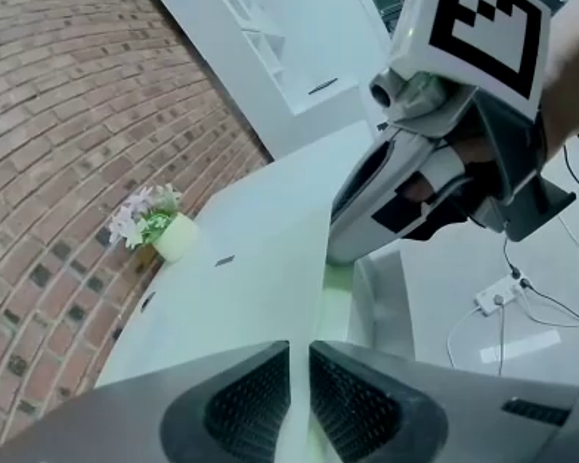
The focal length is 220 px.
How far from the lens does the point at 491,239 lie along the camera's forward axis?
766mm

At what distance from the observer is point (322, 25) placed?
153.1 cm

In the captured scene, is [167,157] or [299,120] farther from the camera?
[299,120]

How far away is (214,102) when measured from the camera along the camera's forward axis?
3.464 ft

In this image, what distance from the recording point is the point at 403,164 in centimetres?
9.8

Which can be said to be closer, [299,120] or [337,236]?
[337,236]

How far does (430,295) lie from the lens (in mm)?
784

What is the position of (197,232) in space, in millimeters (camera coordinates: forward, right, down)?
(583, -250, 2)

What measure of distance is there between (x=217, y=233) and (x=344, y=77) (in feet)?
4.833

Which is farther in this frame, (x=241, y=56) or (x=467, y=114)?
(x=241, y=56)

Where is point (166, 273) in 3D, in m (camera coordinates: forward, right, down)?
(0.531, -0.317, 0.108)

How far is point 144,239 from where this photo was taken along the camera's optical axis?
47.4 centimetres

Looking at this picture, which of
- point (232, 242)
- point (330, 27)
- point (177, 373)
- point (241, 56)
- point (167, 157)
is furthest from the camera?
point (330, 27)

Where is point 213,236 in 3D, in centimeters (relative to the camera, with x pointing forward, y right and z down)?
(52.5, -18.4, 1.2)

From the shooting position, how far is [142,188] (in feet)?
2.065

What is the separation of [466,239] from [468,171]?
3.411ft

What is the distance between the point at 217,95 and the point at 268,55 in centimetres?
35.6

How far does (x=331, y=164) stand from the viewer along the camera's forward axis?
45.7 centimetres

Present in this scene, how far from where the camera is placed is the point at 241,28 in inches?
32.81

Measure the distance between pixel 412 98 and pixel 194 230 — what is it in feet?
1.913

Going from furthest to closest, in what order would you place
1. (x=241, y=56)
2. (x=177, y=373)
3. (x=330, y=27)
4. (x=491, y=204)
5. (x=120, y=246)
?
(x=330, y=27) → (x=241, y=56) → (x=120, y=246) → (x=491, y=204) → (x=177, y=373)

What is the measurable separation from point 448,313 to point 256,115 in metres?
1.300

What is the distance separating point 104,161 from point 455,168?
784mm
